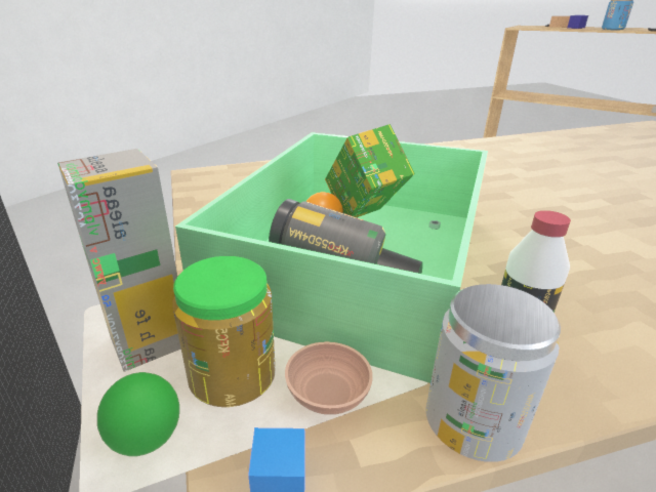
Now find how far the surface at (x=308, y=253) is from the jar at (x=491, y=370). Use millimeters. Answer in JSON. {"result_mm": 189}
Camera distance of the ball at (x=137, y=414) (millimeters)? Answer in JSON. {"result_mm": 329}
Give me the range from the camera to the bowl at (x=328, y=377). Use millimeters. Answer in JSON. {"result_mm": 440}
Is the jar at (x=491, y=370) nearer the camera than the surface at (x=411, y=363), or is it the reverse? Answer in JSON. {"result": "jar at (x=491, y=370)"}
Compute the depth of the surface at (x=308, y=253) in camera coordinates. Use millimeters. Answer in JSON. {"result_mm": 424}
